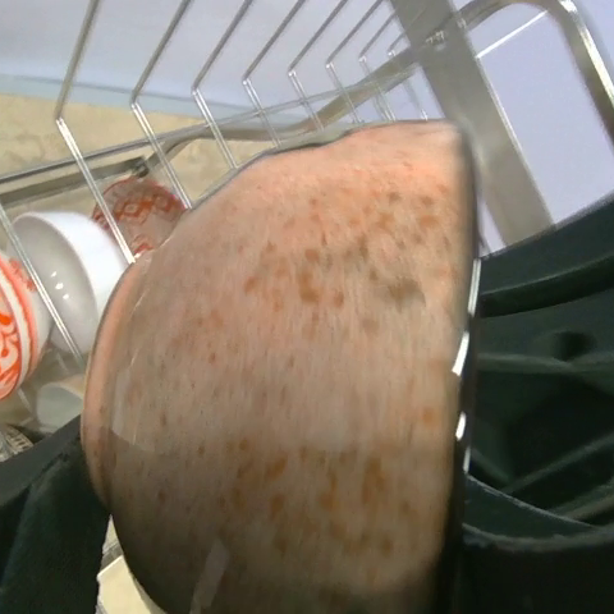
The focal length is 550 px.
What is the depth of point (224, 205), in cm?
9.7
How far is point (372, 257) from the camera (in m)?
0.081
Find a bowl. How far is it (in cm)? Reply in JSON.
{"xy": [74, 255], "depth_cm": 37.2}
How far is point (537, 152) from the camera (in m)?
0.708
